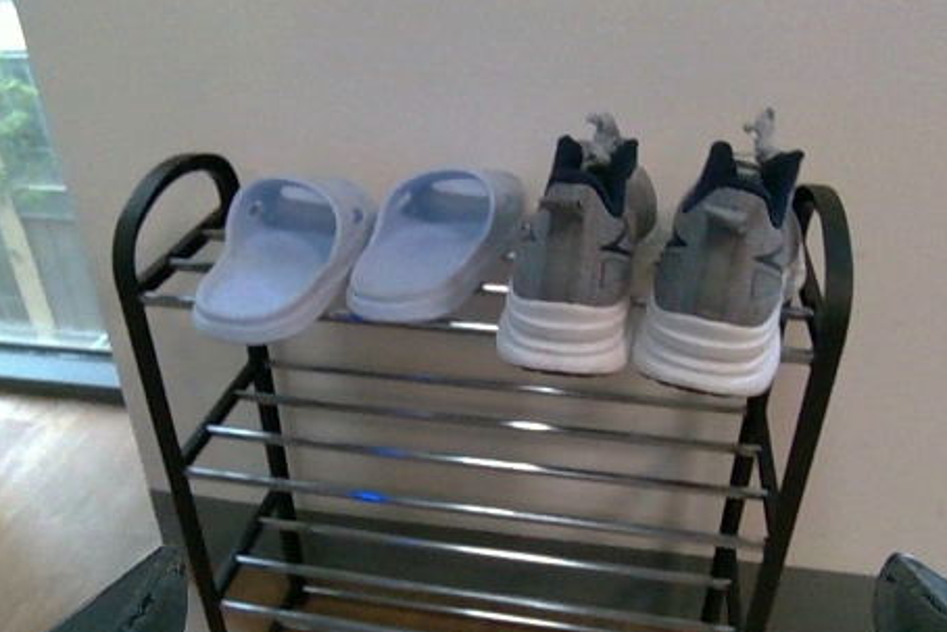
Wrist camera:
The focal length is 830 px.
The lateral offset of the grey sneaker at (568, 305) from the gripper fingertips is 4.9 centimeters right.
Ignoring sideways offset, the grey sneaker at (568, 305) is ahead of the fingertips along the approach axis by 34.9 centimeters.
